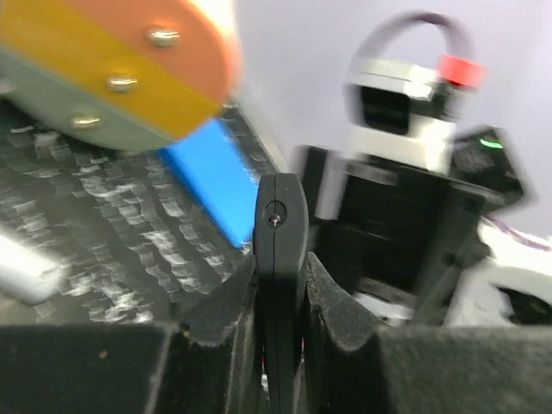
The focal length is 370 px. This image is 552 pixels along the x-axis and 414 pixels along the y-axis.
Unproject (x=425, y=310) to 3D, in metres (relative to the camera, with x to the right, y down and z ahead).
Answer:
(0.091, 0.063, 0.221)

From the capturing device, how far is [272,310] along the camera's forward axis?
10.0cm

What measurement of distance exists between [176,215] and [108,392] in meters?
0.56

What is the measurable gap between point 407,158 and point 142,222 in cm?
39.1

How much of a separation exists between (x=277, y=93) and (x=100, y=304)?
0.61 meters

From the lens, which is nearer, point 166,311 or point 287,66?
point 166,311

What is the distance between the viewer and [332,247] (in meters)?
0.26

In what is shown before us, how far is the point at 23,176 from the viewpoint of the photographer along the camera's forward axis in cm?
42.2

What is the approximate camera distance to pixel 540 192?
2.317ft

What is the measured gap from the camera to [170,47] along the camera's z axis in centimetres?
37.8

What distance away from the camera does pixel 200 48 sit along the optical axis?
38.6cm

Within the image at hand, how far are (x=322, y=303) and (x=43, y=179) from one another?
45.0cm

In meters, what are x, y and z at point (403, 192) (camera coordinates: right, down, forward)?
(0.079, -0.009, 0.229)

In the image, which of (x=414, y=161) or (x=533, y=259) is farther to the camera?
(x=533, y=259)

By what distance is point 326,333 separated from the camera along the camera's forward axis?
69mm

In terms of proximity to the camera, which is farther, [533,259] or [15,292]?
[533,259]

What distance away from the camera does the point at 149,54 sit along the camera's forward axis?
382mm
